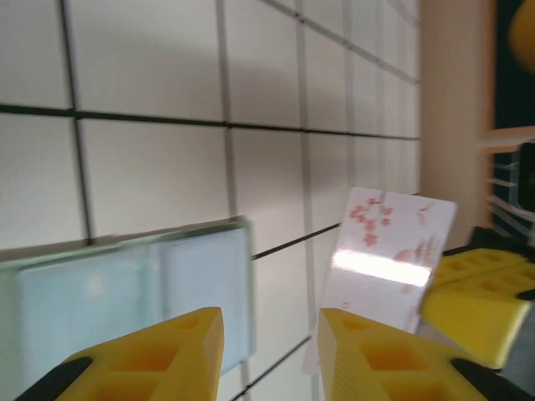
Query: teleop check: sideways distance from claw to the pale whitish card at (393, 237)?
A. 4.9 centimeters to the left
B. 4.9 centimeters to the right
Result: B
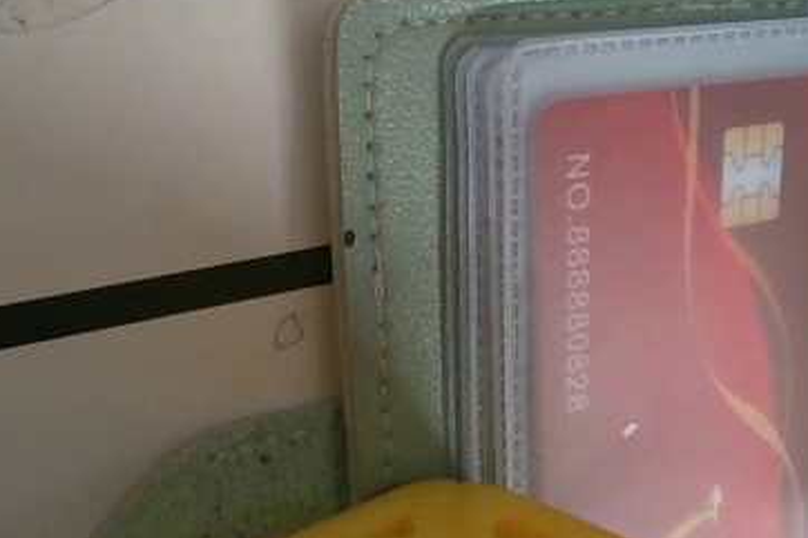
Query: teleop check: sideways distance from claw to the red credit card at (717, 226)?
A. 2.9 centimeters to the right
B. 2.9 centimeters to the left
Result: A
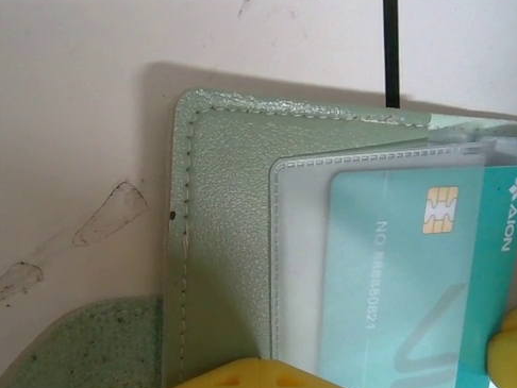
Query: teleop check: sideways distance from claw to the teal plastic credit card at (422, 240)?
A. 3.9 centimeters to the right
B. 3.9 centimeters to the left
Result: A
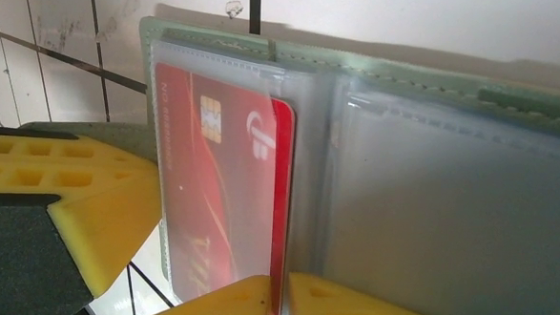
Query: teleop check: sideways distance from claw to the red card at (225, 135)?
Result: 1.4 centimeters to the left
